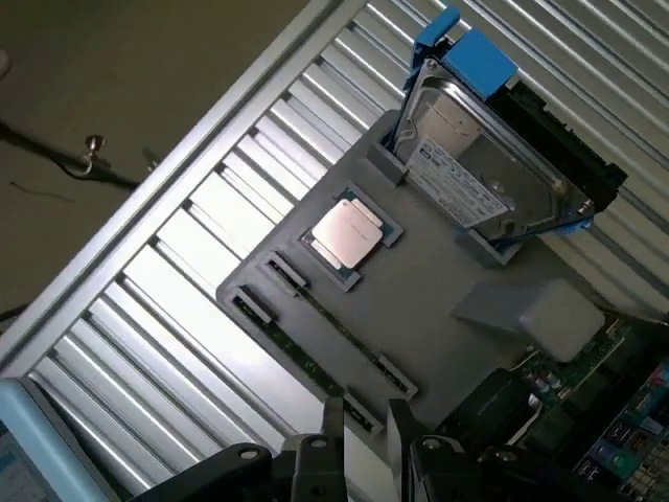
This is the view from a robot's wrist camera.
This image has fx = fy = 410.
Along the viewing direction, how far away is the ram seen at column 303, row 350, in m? 0.313
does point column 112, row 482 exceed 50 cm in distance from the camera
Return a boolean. false
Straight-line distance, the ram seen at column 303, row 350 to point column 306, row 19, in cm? 26.8
